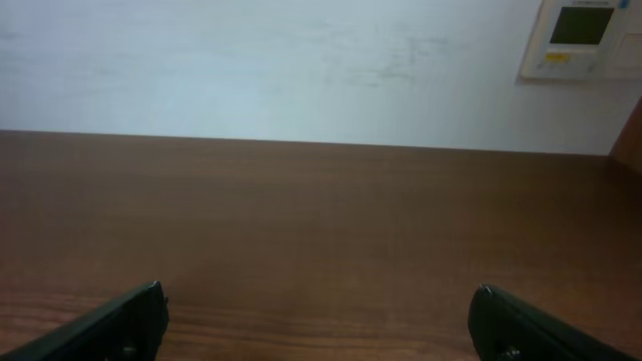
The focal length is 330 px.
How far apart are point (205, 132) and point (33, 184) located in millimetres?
270

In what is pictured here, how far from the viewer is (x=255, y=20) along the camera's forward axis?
0.531m

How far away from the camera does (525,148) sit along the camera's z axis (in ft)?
2.088

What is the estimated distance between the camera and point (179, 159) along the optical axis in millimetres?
548

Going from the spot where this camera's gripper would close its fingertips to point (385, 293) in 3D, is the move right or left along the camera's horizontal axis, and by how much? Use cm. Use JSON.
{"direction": "right", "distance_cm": 6.6}

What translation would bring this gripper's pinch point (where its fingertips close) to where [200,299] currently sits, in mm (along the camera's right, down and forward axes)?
(-110, 77, 208)

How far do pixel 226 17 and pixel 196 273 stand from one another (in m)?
0.413

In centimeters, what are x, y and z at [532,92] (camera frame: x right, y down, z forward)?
(38.6, -15.6, 58.2)

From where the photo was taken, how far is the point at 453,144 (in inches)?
24.97

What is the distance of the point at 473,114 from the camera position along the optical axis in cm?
60.4

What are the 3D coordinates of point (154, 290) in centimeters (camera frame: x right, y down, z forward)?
(-4.4, 3.0, 8.8)

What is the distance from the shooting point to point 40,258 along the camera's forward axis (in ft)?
1.117

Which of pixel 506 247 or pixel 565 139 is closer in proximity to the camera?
pixel 506 247

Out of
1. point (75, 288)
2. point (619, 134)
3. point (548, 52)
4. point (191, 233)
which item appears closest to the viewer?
point (75, 288)

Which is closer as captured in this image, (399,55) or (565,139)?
(399,55)

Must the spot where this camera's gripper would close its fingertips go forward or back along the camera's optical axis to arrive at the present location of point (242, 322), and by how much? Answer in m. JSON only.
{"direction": "forward", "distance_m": 0.189}

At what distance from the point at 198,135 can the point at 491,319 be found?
62.4 cm

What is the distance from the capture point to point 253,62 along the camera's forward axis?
0.564 metres

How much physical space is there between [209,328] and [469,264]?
275 millimetres

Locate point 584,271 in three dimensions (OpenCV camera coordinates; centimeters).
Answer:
(29.3, 10.1, 35.5)

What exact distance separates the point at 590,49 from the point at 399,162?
369mm

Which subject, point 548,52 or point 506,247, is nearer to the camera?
point 506,247

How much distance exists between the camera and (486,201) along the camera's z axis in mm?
475

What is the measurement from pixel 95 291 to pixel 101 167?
0.277 m

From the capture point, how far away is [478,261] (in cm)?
36.3

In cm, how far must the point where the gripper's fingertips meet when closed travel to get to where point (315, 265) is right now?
25.9

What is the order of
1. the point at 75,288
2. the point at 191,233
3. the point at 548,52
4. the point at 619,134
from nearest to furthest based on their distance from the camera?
the point at 75,288, the point at 191,233, the point at 548,52, the point at 619,134
